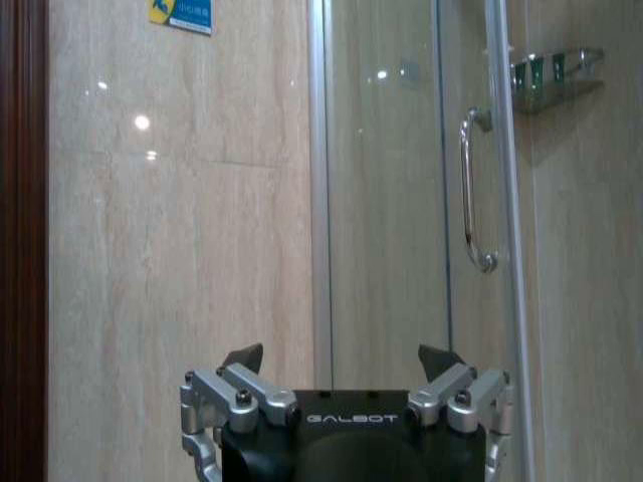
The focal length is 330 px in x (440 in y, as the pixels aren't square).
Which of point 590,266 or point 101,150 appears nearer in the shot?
point 101,150

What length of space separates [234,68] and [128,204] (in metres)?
0.31

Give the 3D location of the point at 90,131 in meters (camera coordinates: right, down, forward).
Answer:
(-0.440, -0.157, 0.602)

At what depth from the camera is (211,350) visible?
66.6cm

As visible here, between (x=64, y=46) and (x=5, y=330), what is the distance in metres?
0.38

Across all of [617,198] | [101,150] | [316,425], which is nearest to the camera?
[316,425]

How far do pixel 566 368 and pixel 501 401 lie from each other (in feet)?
3.73

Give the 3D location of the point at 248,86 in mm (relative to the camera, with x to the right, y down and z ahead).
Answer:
(-178, -264, 733)

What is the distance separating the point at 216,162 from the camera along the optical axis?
0.69 meters

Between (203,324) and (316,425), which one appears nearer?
(316,425)

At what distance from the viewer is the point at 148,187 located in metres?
0.64

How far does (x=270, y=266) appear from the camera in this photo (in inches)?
28.67

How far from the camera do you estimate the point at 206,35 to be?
2.298 feet

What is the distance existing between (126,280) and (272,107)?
1.340 ft

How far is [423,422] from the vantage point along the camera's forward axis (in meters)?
0.12

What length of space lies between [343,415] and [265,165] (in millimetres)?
657

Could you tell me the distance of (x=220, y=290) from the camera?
0.68 metres

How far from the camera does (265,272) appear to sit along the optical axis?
723mm

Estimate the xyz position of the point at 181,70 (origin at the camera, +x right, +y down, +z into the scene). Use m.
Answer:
(-0.304, -0.269, 0.675)

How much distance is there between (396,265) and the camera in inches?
21.44

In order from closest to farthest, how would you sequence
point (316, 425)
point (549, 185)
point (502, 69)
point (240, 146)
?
1. point (316, 425)
2. point (502, 69)
3. point (240, 146)
4. point (549, 185)

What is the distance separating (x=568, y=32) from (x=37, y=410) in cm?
154.3
